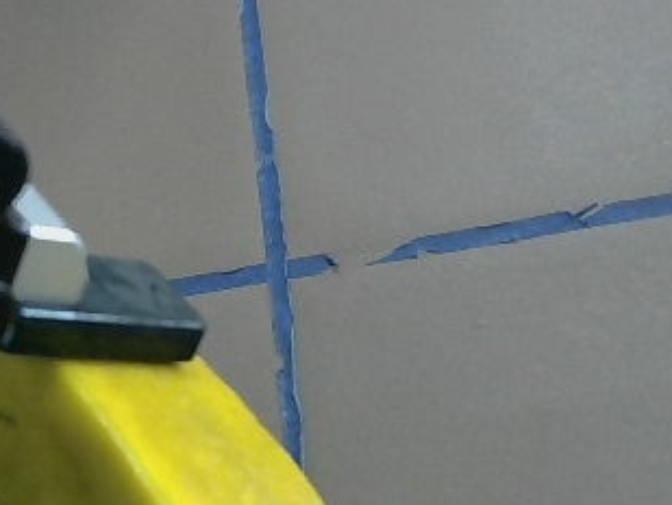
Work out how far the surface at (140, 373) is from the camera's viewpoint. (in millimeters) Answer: approx. 139 millimeters
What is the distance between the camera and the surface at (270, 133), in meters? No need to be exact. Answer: approx. 0.48 meters
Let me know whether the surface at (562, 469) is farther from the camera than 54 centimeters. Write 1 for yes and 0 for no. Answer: 0
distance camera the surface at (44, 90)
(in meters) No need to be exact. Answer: approx. 0.52 meters
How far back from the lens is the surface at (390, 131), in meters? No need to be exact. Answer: approx. 0.47 meters
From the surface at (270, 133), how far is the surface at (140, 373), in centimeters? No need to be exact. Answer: approx. 35 centimeters
